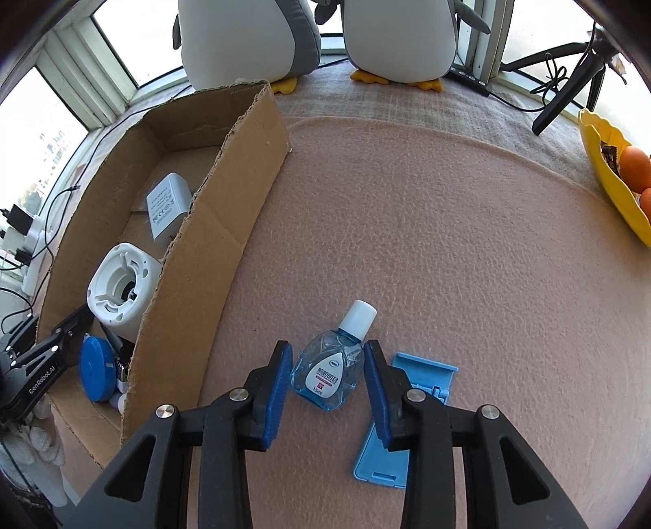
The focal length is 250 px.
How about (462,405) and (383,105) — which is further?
(383,105)

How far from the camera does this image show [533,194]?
0.485 ft

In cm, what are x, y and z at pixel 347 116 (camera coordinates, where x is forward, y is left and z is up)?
(18.9, -1.9, 14.8)

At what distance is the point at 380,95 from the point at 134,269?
0.26 m

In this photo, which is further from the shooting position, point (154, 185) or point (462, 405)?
point (154, 185)

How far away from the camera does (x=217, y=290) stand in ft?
0.44

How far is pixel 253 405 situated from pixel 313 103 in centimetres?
25.9

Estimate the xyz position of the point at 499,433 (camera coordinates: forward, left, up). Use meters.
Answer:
(0.052, -0.051, -0.045)

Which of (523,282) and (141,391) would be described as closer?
(141,391)

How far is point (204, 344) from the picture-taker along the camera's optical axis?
5.08 inches

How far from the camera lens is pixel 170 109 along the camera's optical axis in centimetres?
15.4

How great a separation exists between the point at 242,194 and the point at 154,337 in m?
0.09

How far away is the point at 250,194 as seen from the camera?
14.2 centimetres

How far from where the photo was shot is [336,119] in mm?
189

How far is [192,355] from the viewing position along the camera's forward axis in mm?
119

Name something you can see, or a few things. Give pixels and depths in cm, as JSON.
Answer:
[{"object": "pink counter", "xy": [427, 212], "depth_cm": 15.3}]

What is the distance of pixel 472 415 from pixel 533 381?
0.313 feet

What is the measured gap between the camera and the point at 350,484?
4.33 inches
